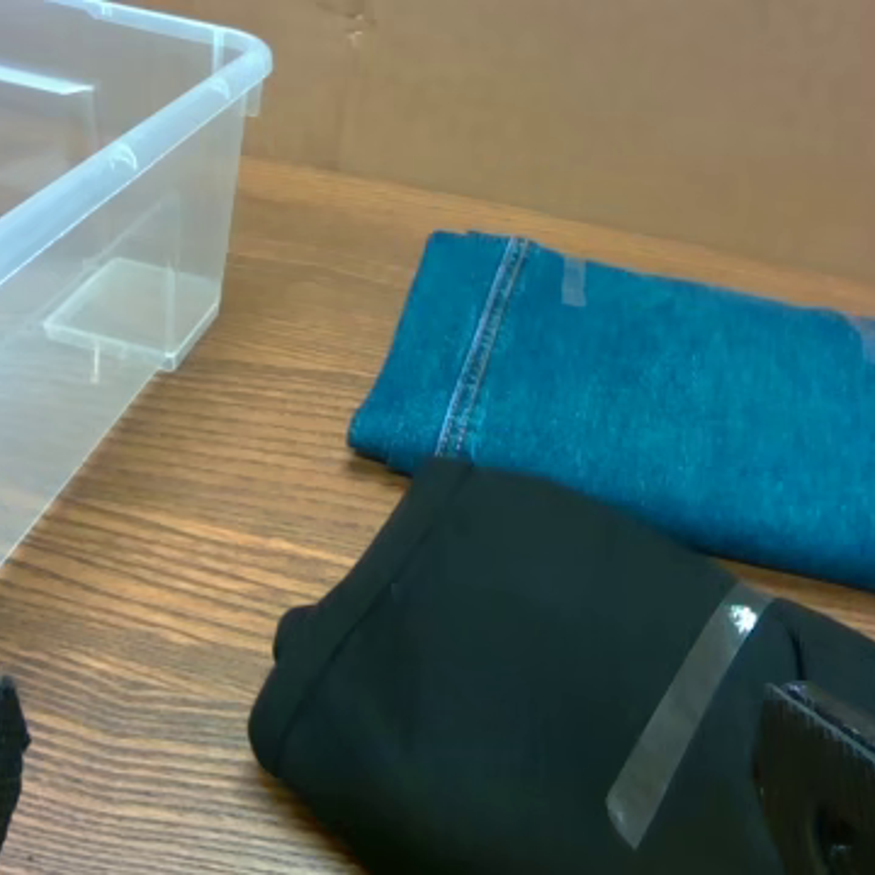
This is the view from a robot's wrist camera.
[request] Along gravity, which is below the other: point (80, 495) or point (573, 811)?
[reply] It's point (80, 495).
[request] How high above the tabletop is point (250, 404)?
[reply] It's 0 millimeters up.
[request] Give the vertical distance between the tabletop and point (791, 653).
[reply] It's 39 millimeters up.
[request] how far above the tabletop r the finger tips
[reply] The tips are 150 millimeters up.
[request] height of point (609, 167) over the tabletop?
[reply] Its height is 40 millimeters.
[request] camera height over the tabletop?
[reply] It's 237 millimeters up.
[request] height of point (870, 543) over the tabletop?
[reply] It's 33 millimeters up.
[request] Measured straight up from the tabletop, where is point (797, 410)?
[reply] Its height is 52 millimeters.
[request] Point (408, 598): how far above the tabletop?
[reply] Its height is 40 millimeters.
